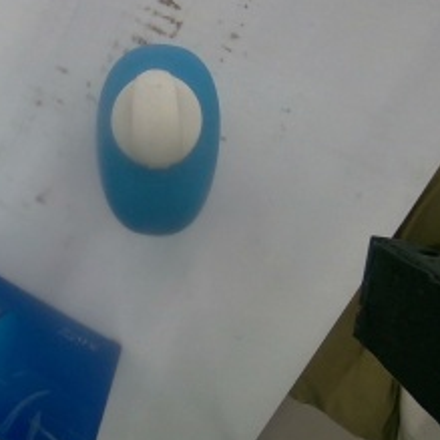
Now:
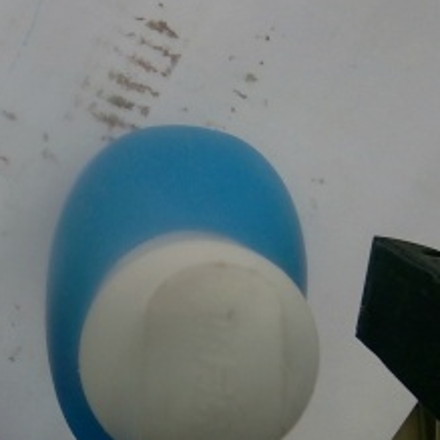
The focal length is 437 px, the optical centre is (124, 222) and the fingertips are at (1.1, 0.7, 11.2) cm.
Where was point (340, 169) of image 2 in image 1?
[303, 102]
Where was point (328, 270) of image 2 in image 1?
[293, 177]
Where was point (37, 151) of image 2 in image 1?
[82, 94]
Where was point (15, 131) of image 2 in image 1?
[66, 81]
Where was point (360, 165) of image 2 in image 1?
[319, 99]
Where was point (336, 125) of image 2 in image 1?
[299, 69]
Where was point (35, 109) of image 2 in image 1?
[80, 64]
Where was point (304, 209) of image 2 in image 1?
[275, 131]
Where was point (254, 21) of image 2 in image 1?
out of view
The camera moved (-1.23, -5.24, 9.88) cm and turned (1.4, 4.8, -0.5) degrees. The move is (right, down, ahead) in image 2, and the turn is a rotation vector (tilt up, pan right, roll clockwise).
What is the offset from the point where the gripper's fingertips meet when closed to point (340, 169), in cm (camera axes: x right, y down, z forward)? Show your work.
Same point in image 1: (303, 102)
Lens distortion: small
Without the rotation = (303, 102) rotated by (-1.4, -4.8, 0.5) degrees = (262, 118)
Shift in x = 262 - 340 = -78 px
Pixels from centre = 262 - 124 = 138 px
Depth = (focal length * move right - pixels from centre * move ahead) / shift = (437 * (-1.23) - 138 * 9.88) / (-78) = (-537.51 - 1363.44) / (-78) = -1900.95 / (-78) = 24.4 cm
Right of the camera = (x - centre x) * depth / focal length = (340 - 124) * 24.4 / 437 = 12.1 cm
Down from the camera = (y - centre y) * depth / focal length = (169 - 222) * 24.4 / 437 = -3.0 cm
Offset = (right, down, depth) - fingertips = (12.1, -3.0, 24.4) - (1.1, 0.7, 11.2) = (11.0, -3.7, 13.2) cm
Between the fingers? no
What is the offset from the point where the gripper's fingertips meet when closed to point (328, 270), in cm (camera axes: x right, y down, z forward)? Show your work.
Same point in image 1: (293, 177)
Lens distortion: small
Without the rotation = (293, 177) rotated by (-1.4, -4.8, 0.5) degrees = (252, 190)
Shift in y = 190 - 270 = -80 px
Pixels from centre = 190 - 222 = -32 px
Depth = (focal length * move down - pixels from centre * move ahead) / shift = (437 * (-5.24) - (-32) * 9.88) / (-80) = (-2289.88 - (-316.16)) / (-80) = -1973.72 / (-80) = 24.7 cm
Right of the camera = (x - centre x) * depth / focal length = (328 - 124) * 24.7 / 437 = 11.5 cm
Down from the camera = (y - centre y) * depth / focal length = (270 - 222) * 24.7 / 437 = 2.7 cm
Offset = (right, down, depth) - fingertips = (11.5, 2.7, 24.7) - (1.1, 0.7, 11.2) = (10.4, 2.0, 13.5) cm
Between the fingers? no
